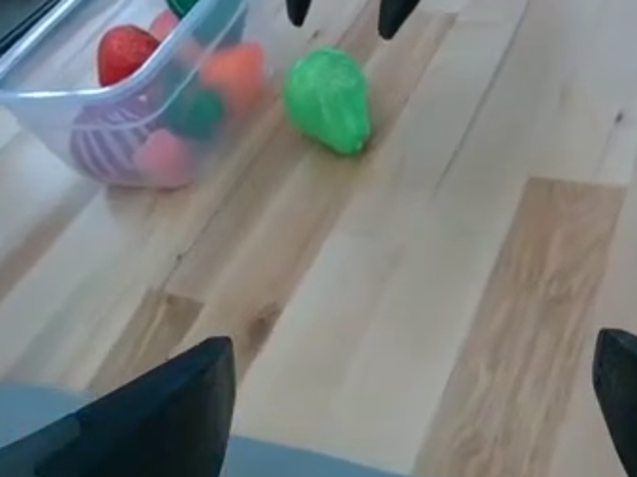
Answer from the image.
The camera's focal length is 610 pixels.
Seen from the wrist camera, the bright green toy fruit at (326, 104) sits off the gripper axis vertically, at 1.9 cm up.
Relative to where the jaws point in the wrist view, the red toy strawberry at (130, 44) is 5.0 cm up.
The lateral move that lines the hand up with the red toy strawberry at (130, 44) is 15.4 cm to the left.
